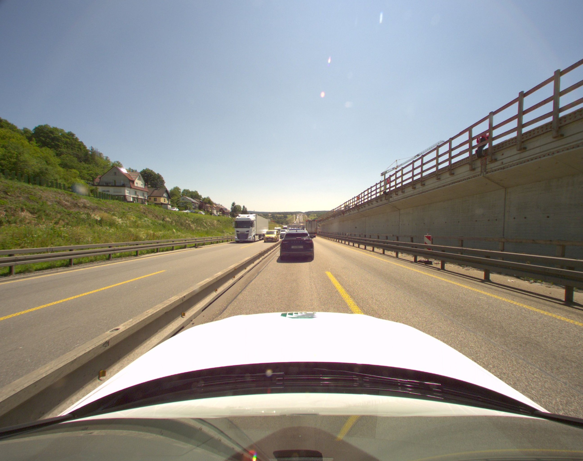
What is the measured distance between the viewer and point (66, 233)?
1306cm

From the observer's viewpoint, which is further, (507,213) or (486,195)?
(486,195)

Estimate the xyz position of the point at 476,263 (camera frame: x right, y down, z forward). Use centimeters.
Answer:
(555, 104, 671)

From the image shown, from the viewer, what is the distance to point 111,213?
23102 millimetres

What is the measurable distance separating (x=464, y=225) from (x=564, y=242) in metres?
6.07

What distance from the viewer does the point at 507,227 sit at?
31.8 ft

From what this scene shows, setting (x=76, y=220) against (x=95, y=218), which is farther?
(x=95, y=218)

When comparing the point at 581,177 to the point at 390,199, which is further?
the point at 390,199

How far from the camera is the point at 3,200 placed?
14.4m

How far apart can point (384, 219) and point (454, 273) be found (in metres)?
16.7

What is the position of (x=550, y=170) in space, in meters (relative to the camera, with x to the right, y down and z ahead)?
(9.02, -2.05, 7.73)

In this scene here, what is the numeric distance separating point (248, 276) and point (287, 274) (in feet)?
4.33

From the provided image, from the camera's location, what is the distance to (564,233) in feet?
25.1

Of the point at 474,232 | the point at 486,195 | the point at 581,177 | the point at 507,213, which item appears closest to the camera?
the point at 581,177

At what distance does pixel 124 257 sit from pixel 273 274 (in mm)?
10576

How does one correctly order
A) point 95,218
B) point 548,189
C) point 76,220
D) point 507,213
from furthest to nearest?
point 95,218, point 76,220, point 507,213, point 548,189

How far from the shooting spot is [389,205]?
20219 millimetres

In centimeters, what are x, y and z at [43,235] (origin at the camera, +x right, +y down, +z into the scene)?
(-1369, 35, 1182)

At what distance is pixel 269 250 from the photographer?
609 inches

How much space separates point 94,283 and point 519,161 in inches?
590

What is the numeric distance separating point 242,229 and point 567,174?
28.1 m

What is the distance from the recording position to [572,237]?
7414mm

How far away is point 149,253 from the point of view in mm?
14898
